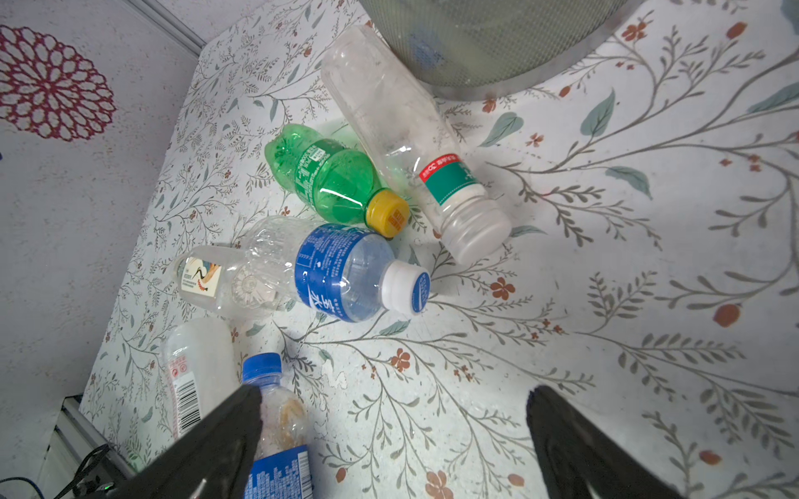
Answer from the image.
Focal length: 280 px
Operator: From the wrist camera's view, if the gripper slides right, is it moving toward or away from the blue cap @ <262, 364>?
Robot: Away from
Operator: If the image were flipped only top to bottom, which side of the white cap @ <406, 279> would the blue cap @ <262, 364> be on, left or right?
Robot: Left
